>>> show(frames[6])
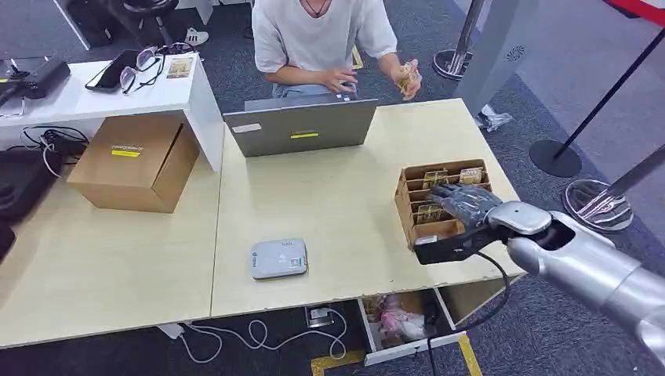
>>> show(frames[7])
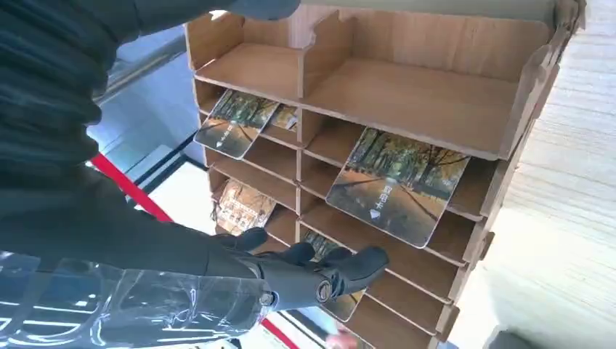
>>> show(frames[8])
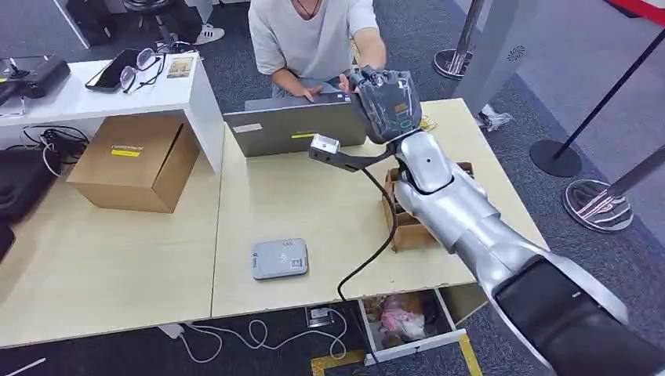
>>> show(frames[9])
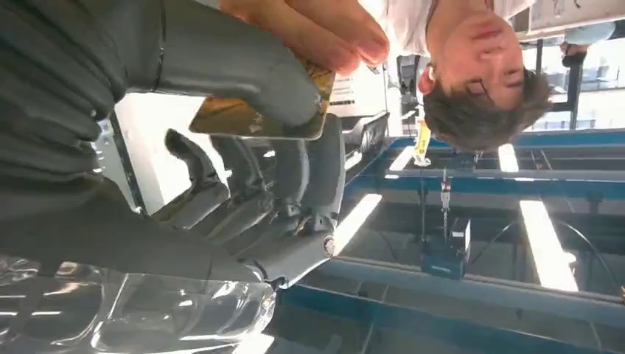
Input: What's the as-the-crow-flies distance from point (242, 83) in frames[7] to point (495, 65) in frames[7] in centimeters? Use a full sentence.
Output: The actual distance between point (242, 83) in frames[7] and point (495, 65) in frames[7] is close to 10.6 centimetres.
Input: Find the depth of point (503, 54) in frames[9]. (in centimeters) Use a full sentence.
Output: Judging by eye, point (503, 54) in frames[9] is 50.4 centimetres from the camera.
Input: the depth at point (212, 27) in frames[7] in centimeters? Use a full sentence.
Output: The camera is separated from point (212, 27) in frames[7] by 16.8 centimetres.
